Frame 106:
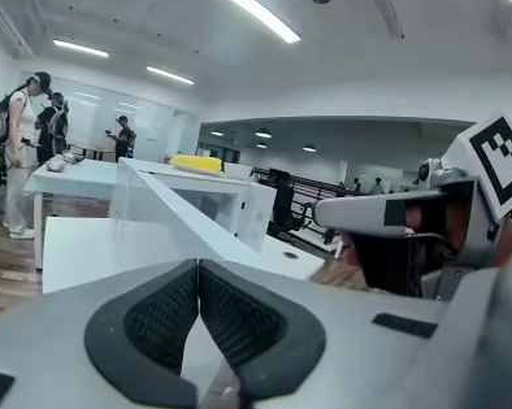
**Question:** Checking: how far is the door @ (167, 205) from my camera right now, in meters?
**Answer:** Roughly 0.19 meters

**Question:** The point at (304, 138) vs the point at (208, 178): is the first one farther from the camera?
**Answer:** Yes

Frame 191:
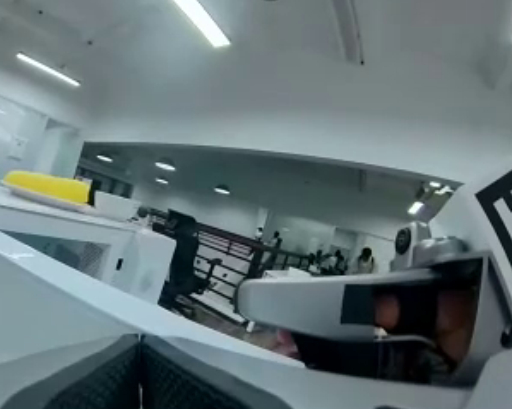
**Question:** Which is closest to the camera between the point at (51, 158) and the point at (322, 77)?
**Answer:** The point at (322, 77)

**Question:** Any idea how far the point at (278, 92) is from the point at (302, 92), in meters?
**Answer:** Roughly 0.30 meters

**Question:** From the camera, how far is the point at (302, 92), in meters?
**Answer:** Roughly 3.33 meters

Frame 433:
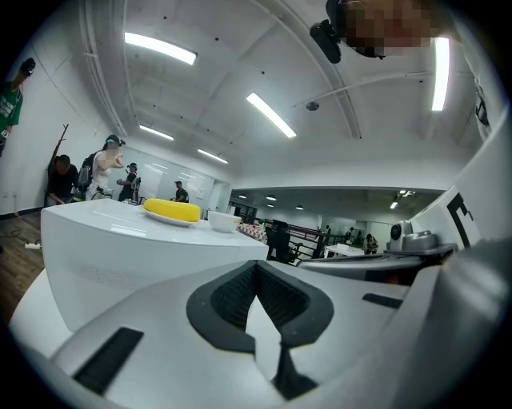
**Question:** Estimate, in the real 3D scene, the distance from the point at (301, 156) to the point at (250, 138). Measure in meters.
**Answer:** Roughly 1.89 meters

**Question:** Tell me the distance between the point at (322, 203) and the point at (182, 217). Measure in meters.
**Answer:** Roughly 4.66 meters

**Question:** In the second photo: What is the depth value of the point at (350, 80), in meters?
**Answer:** Roughly 3.17 meters

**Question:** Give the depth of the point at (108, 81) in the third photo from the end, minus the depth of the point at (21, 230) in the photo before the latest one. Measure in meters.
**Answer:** 3.13 meters

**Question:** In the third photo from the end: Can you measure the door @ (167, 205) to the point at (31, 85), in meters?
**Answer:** Roughly 2.13 meters

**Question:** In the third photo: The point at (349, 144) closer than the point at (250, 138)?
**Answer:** Yes

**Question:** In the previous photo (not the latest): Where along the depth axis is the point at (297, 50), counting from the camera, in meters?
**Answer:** Roughly 3.37 meters

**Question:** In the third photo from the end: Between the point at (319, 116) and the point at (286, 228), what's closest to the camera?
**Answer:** The point at (286, 228)

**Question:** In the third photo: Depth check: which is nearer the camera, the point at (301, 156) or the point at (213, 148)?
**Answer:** The point at (301, 156)

